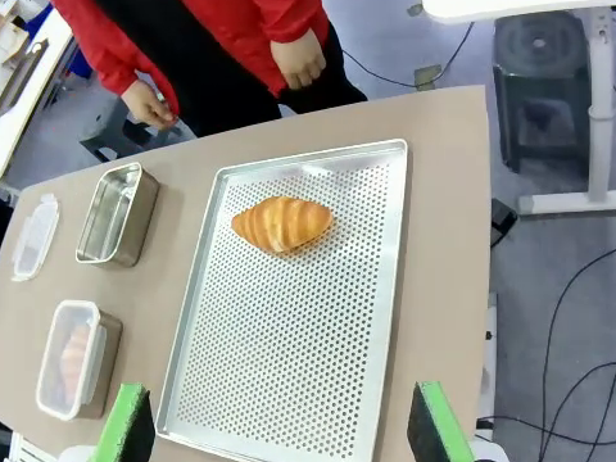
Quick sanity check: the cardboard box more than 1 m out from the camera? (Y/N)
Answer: no cardboard box in this image
